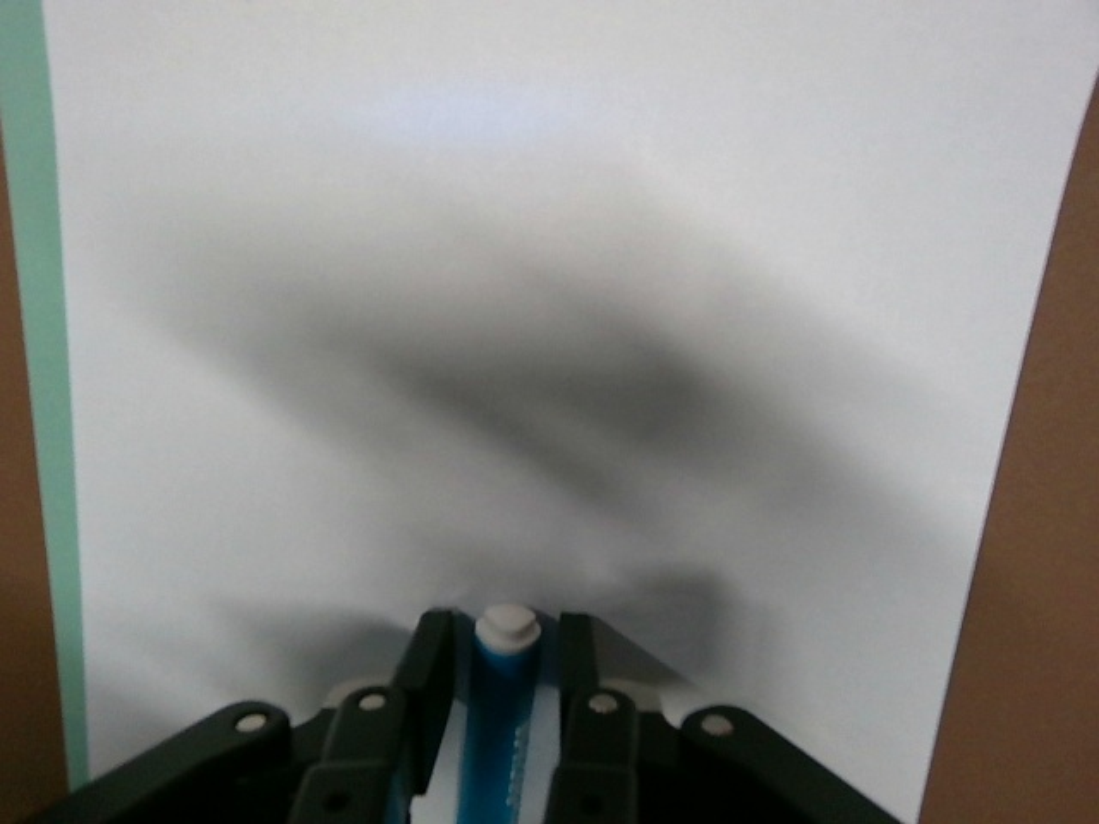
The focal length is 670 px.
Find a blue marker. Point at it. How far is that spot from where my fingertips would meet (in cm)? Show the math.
Where the fingertips would meet: pixel (509, 657), depth: about 16.4 cm
Blue marker: pixel (505, 634), depth: about 15.1 cm
Ahead = object depth - fingertip depth = 15.1 - 16.4 = -1.3 cm
Right of the fingertips: about 0.0 cm
Down from the fingertips: about -1.0 cm
Distance = sqrt(ahead^2 + right^2 + down^2) = sqrt((-1.3)^2 + 0.0^2 + (-1.0)^2) = 1.6 cm
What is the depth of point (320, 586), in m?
0.160
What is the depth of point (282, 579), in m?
0.160
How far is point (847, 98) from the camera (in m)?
0.131
